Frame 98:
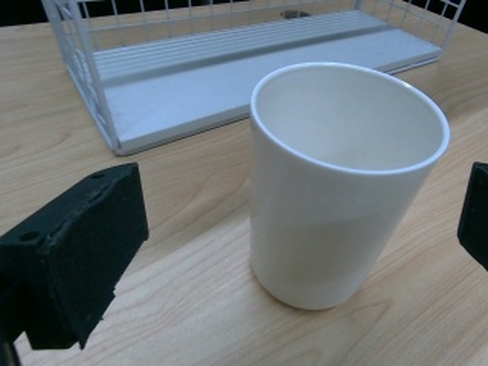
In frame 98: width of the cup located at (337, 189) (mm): 60
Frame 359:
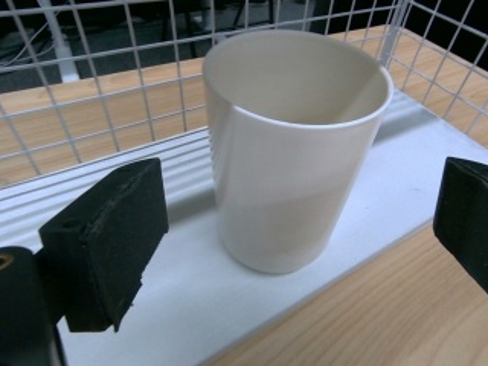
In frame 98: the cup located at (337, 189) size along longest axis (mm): 112
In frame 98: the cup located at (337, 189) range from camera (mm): 103
